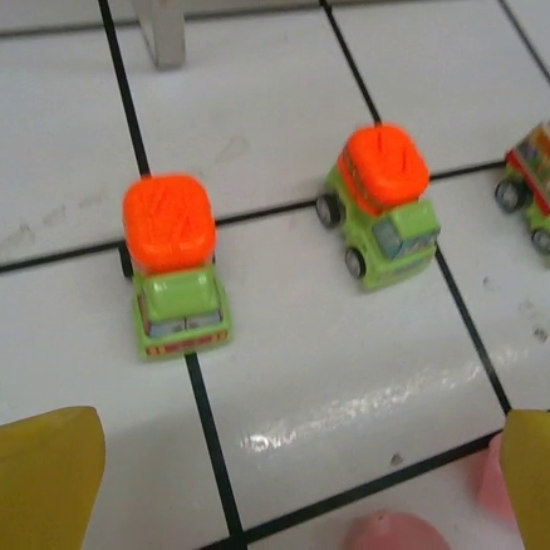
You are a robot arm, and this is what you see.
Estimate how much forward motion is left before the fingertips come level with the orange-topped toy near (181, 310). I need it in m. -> 0.049 meters
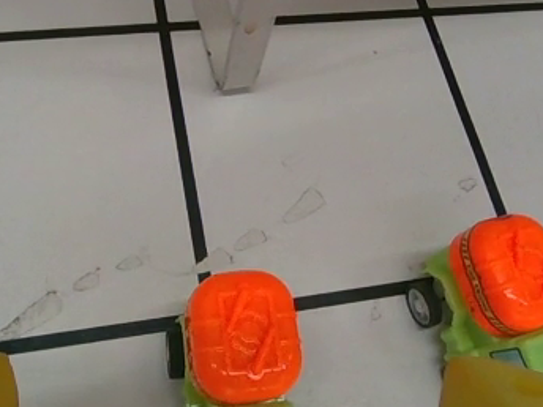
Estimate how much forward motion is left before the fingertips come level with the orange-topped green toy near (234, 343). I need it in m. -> 0.037 meters
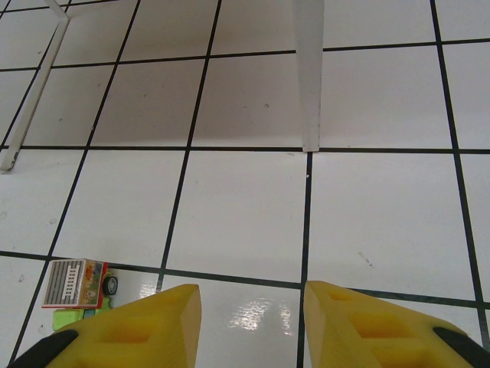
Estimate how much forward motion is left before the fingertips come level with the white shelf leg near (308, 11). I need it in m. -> 0.070 meters
